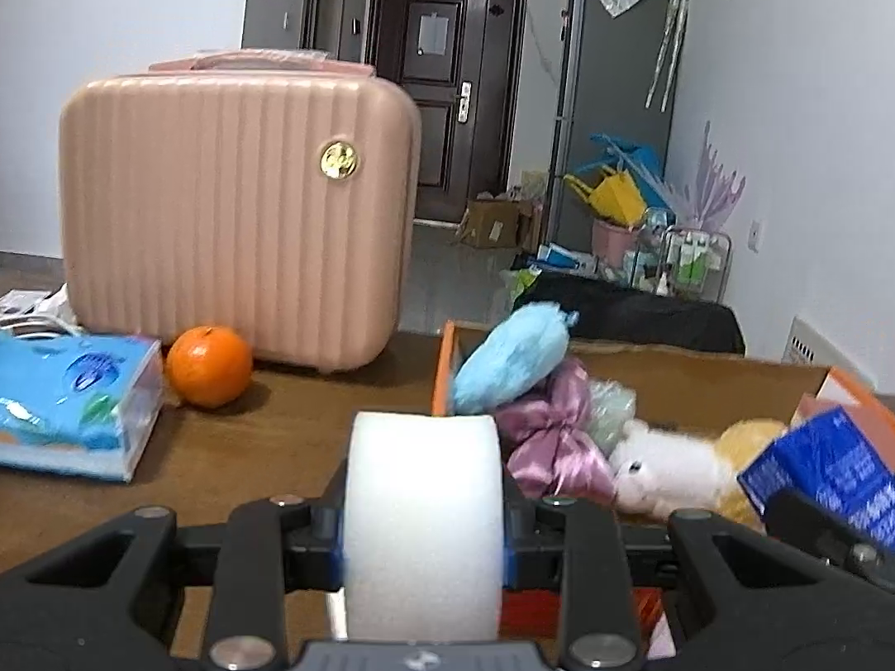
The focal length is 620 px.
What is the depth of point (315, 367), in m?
0.50
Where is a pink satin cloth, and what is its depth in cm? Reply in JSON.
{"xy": [554, 435], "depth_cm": 34.3}
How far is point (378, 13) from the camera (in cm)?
435.5
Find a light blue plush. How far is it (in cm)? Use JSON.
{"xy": [513, 357], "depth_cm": 34.7}
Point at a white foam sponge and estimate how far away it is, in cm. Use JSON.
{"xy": [426, 497], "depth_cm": 10.9}
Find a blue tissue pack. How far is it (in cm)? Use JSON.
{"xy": [50, 411], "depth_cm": 31.4}
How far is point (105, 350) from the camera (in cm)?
36.6
